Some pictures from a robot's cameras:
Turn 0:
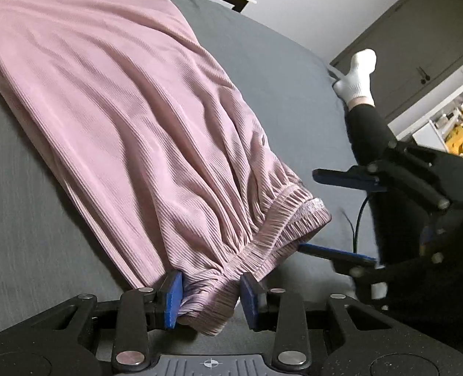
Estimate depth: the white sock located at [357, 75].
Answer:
Measured from the camera, the white sock located at [357, 75] is 27.0 in away.
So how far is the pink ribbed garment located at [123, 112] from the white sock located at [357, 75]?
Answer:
A string stretched from the pink ribbed garment located at [123, 112] to the white sock located at [357, 75] would measure 27.5 in.
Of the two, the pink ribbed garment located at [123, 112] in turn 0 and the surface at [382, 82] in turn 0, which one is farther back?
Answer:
Between the pink ribbed garment located at [123, 112] in turn 0 and the surface at [382, 82] in turn 0, the one lying at greater depth is the surface at [382, 82] in turn 0.
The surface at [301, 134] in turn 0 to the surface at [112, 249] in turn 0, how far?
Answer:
As the crow flies, the surface at [301, 134] in turn 0 to the surface at [112, 249] in turn 0 is 13.3 in.
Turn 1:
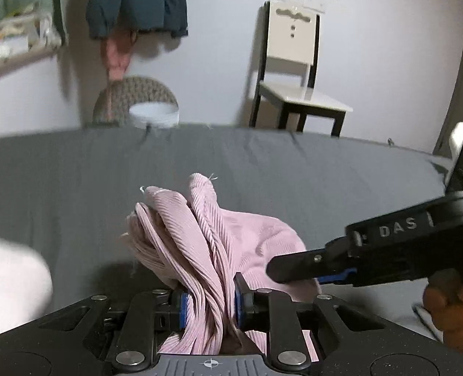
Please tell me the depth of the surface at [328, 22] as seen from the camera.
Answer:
From the lens, the surface at [328, 22] is about 60.1 in away.
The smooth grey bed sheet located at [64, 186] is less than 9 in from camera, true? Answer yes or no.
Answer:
no
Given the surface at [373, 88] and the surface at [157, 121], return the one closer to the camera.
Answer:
Depth-wise, of the surface at [373, 88] and the surface at [157, 121], the nearer is the surface at [157, 121].
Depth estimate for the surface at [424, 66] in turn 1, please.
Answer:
In camera coordinates, the surface at [424, 66] in turn 1 has a depth of 71.3 in.
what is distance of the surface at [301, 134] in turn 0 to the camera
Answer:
The range from the camera to the surface at [301, 134] in turn 0 is 16.4 in.
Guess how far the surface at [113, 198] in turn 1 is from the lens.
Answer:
The surface at [113, 198] in turn 1 lies at roughly 13.3 in from the camera.
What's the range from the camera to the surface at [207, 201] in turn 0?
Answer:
The range from the camera to the surface at [207, 201] in turn 0 is 7.9 in.
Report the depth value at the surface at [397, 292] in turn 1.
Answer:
The z-distance from the camera to the surface at [397, 292] in turn 1 is 10.8 in.
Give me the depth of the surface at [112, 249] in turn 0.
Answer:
Seen from the camera, the surface at [112, 249] in turn 0 lies at a depth of 6.2 in.
